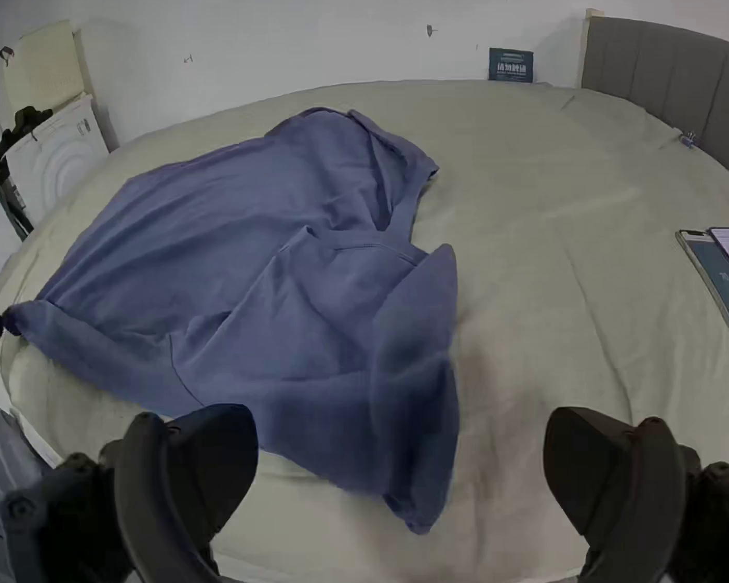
Please give distance of the spot at pixel (582, 413) from the spot at pixel (414, 157). Answer in m. No need to be exact. Use a full sentence.
Going straight from the spot at pixel (582, 413) to the spot at pixel (414, 157) covers 0.29 m.
Between the spot at pixel (339, 490) and the spot at pixel (459, 337), how far is it (m)? No need to be exact. Use a full sentence.
As the crow flies, the spot at pixel (459, 337) to the spot at pixel (339, 490) is 0.12 m.
What's the distance to the spot at pixel (582, 413) from the camera position (m)? No need to be exact. Use a full sentence.
The spot at pixel (582, 413) lies at roughly 0.08 m from the camera.
Can you tell how far the spot at pixel (414, 157) is from the camera (m)? No need to be exact. Use a full sentence.
The spot at pixel (414, 157) lies at roughly 0.30 m from the camera.
Can you tell if the spot at pixel (339, 490) is closer to the camera than the spot at pixel (500, 234)?
Yes
Depth to the spot at pixel (565, 357), please. Answer in m. No need to be exact. Use a full sentence.
The depth of the spot at pixel (565, 357) is 0.16 m.
camera to the spot at pixel (585, 229) longer than camera to the spot at pixel (459, 337)?
Yes
What is the distance between the spot at pixel (585, 229) and the spot at pixel (565, 357), measured point to point (m)? No need to be exact. Use a full sentence.
In the real scene, the spot at pixel (585, 229) and the spot at pixel (565, 357) are separated by 0.15 m, point to point.
